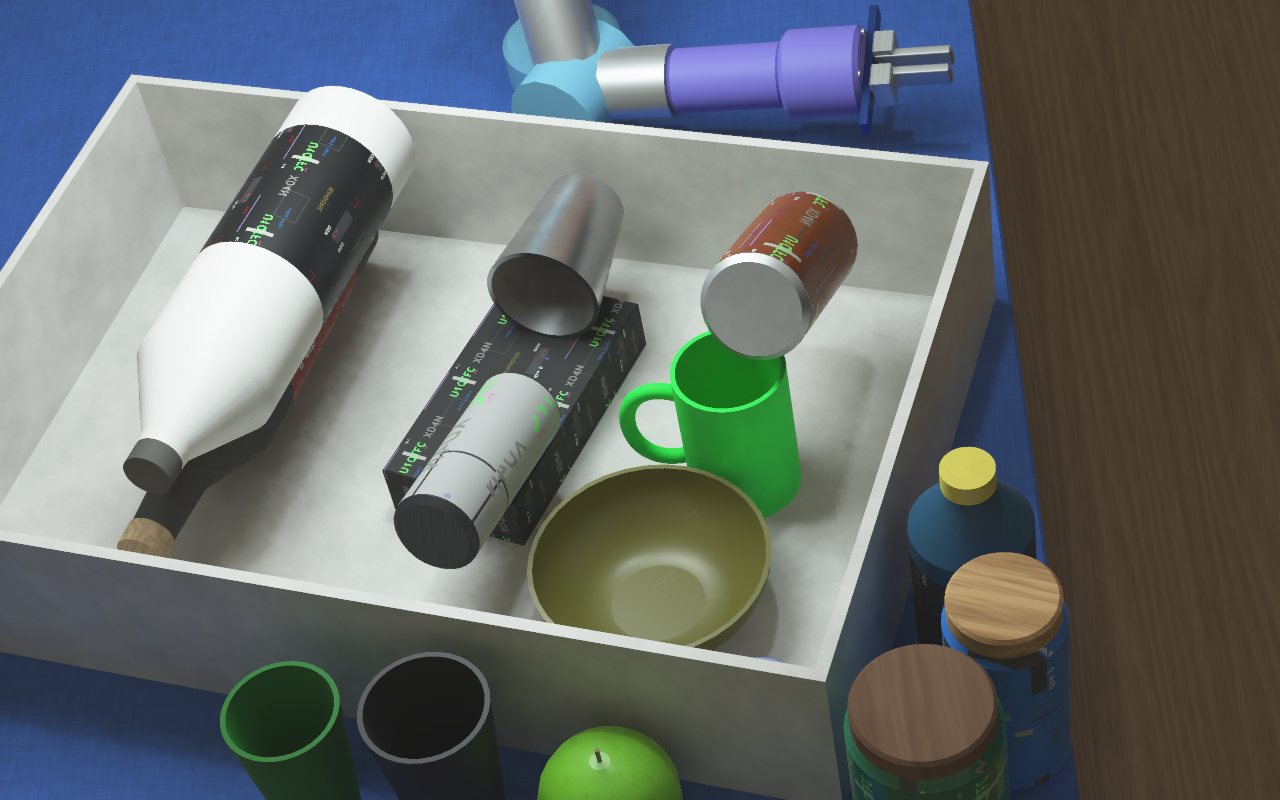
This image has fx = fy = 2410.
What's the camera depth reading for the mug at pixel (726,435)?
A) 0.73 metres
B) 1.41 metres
B
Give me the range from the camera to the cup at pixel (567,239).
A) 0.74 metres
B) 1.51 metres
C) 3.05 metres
B
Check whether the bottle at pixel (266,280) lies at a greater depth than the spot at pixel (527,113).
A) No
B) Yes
A
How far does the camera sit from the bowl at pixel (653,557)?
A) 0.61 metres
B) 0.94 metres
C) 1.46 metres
C
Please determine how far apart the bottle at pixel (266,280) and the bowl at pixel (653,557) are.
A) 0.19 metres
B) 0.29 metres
B
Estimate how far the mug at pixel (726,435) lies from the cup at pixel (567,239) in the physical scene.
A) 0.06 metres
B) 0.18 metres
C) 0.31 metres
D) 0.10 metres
B
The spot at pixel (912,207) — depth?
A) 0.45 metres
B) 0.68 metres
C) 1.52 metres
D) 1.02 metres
C
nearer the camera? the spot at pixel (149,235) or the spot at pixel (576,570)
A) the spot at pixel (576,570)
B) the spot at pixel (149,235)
A
